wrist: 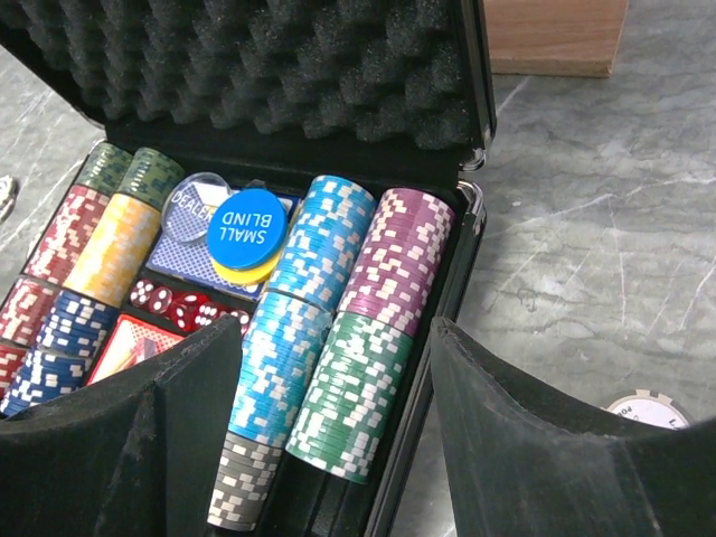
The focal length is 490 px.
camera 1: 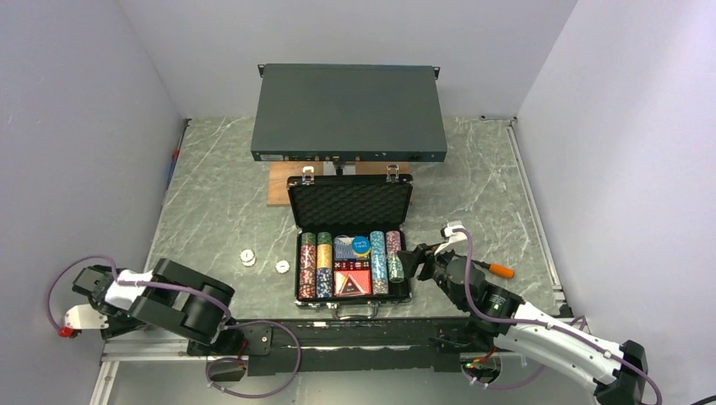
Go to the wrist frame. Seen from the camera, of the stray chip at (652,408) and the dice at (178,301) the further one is the dice.
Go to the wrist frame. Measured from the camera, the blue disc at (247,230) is 27.3 centimetres away.
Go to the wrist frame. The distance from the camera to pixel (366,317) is 22.1 centimetres.
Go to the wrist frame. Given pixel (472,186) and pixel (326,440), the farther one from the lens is pixel (472,186).
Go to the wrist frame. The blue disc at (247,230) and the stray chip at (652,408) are 21.5 centimetres apart.
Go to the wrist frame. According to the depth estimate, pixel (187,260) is 29.6 centimetres from the camera.
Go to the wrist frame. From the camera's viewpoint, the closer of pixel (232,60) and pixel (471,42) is pixel (471,42).
